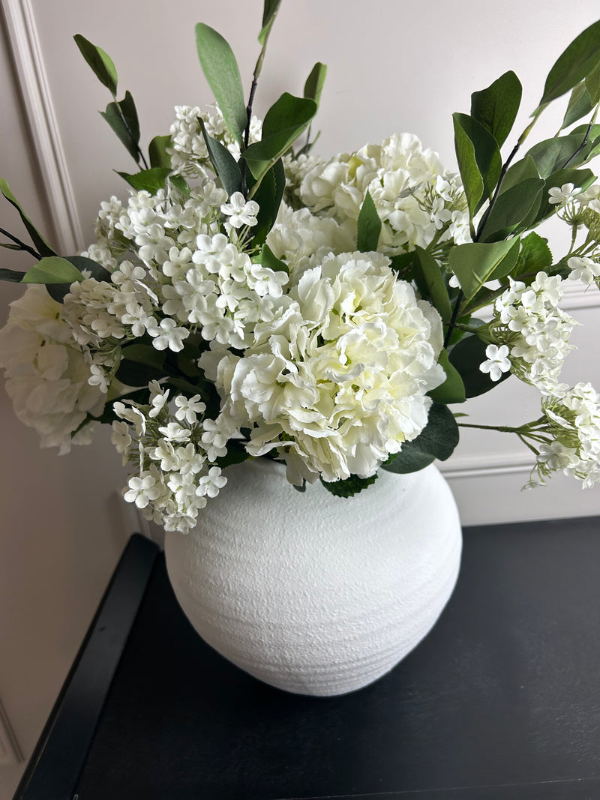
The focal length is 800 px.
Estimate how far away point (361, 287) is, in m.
0.517
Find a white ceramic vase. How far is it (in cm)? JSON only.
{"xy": [316, 573], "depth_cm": 63.6}
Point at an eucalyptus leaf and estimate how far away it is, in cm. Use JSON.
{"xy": [223, 78], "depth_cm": 50.4}
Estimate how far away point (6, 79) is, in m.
0.819
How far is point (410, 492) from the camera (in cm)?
69.9
